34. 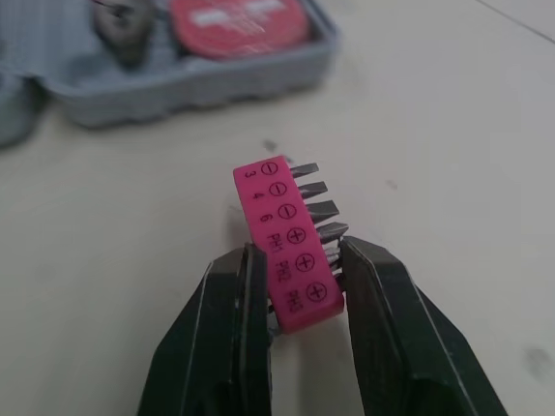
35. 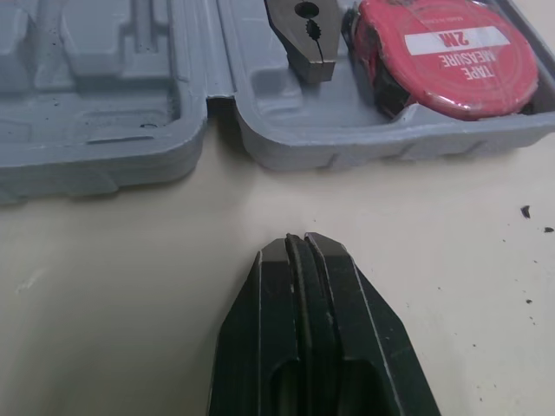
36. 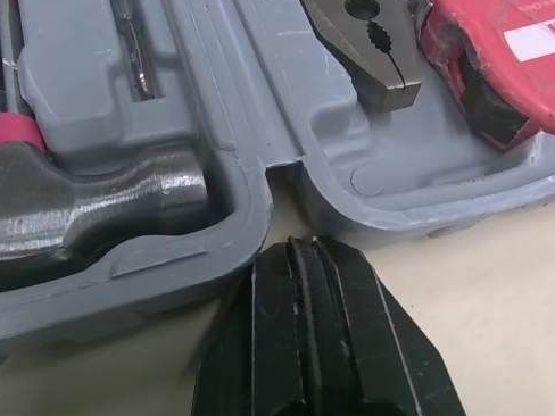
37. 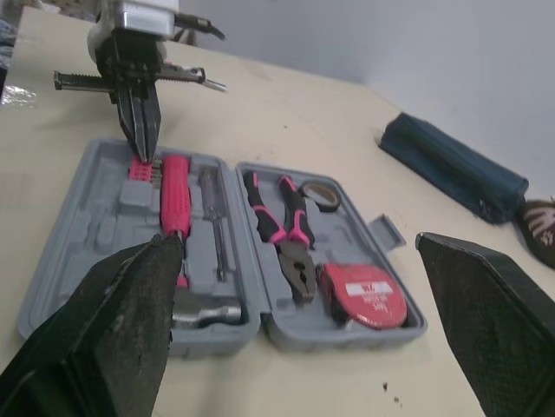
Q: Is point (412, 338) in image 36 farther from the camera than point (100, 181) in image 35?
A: Nope
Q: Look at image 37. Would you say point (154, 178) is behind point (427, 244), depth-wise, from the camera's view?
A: Yep
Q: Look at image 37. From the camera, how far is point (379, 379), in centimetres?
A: 21.8 cm
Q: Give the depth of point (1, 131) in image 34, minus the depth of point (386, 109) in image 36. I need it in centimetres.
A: 2.9 cm
